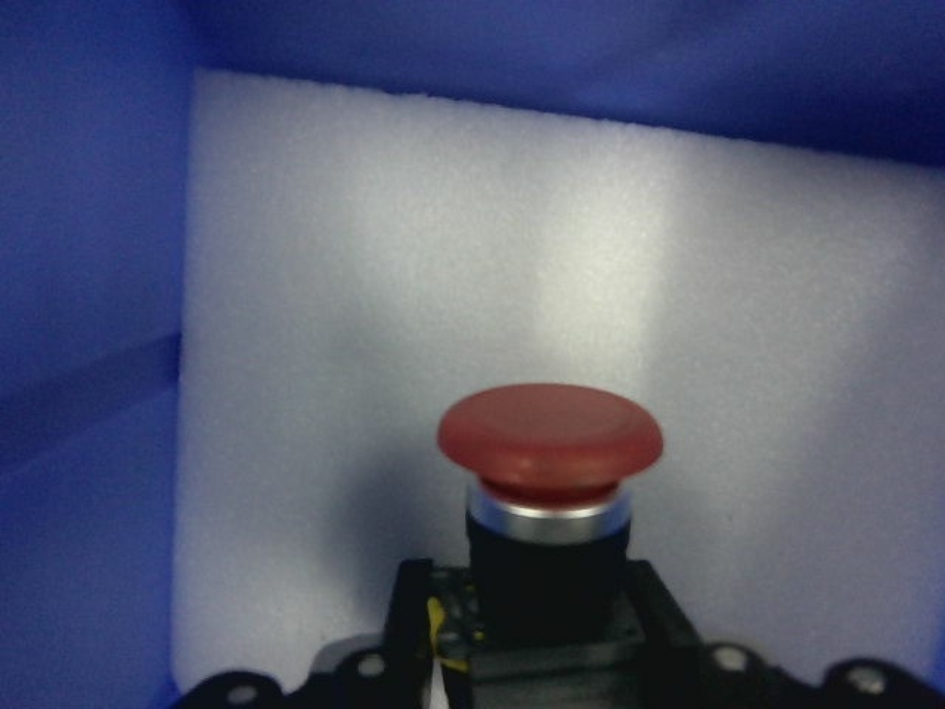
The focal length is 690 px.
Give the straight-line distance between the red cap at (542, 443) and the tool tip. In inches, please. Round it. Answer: That's about 2 in.
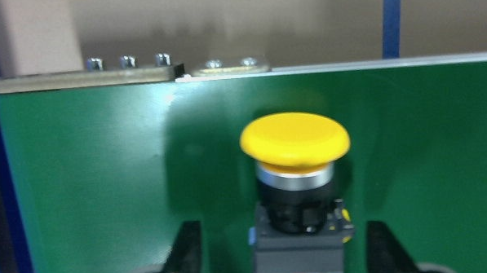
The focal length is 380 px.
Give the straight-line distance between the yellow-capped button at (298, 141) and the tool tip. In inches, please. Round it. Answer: That's about 2 in.
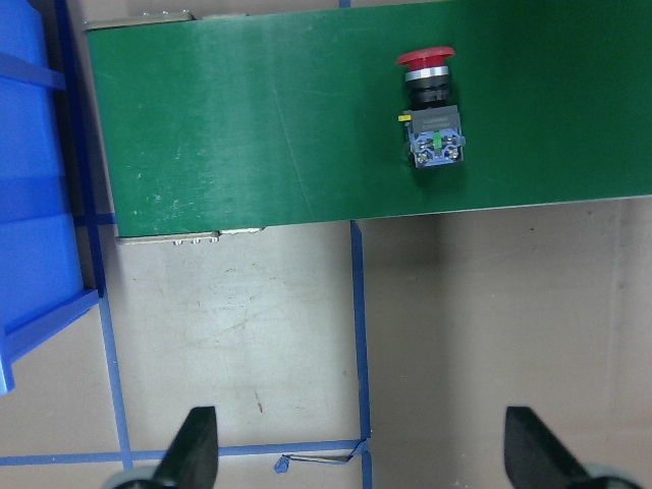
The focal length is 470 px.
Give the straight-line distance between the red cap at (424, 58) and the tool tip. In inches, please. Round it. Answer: That's about 10 in.
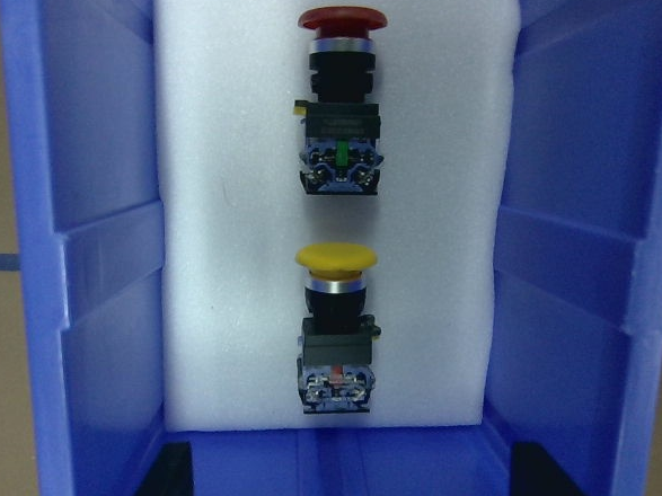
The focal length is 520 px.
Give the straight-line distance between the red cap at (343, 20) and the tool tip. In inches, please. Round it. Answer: That's about 6 in.
